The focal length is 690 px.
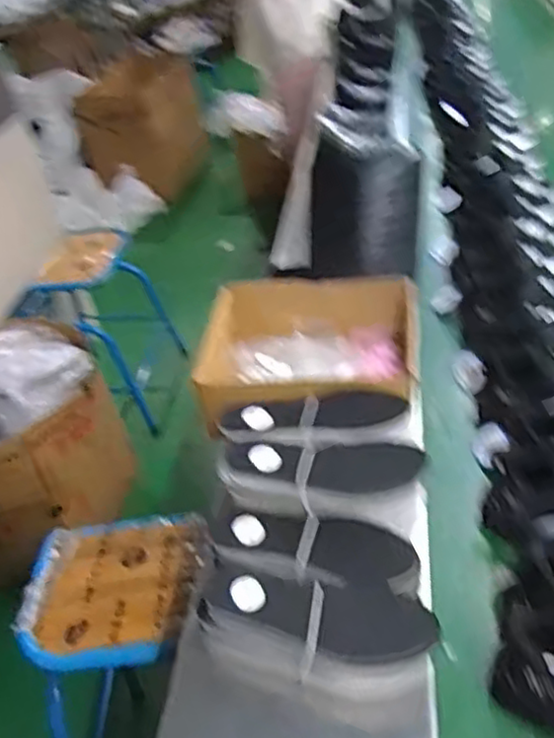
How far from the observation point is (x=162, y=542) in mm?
949

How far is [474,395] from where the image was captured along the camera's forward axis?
0.91 metres

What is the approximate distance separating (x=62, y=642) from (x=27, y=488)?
0.61 metres

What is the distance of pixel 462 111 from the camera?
146.6cm

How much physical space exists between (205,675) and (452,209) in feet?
3.15

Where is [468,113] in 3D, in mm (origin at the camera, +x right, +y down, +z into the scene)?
(413, -549, 1456)

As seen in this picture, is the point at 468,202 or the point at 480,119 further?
the point at 480,119

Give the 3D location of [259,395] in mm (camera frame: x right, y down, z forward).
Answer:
(-19, 29, 785)

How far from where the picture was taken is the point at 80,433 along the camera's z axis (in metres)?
1.45

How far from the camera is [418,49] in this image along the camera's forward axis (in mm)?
1867

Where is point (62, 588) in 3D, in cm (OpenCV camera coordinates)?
(-27.4, 28.1, 91.1)

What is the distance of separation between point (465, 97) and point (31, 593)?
53.22 inches

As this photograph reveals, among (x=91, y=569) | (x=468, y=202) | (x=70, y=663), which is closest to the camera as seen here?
(x=70, y=663)

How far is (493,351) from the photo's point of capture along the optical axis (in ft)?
2.78

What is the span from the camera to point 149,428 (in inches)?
74.90

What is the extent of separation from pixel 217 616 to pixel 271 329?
0.43 meters

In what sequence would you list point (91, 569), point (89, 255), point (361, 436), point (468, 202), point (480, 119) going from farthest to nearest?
point (89, 255) → point (480, 119) → point (468, 202) → point (91, 569) → point (361, 436)

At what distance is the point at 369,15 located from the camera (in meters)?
1.70

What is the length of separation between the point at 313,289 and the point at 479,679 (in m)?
0.52

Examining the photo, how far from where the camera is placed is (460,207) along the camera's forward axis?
1.28 meters

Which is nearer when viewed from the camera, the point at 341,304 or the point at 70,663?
the point at 70,663

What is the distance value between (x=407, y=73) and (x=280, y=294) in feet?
3.98
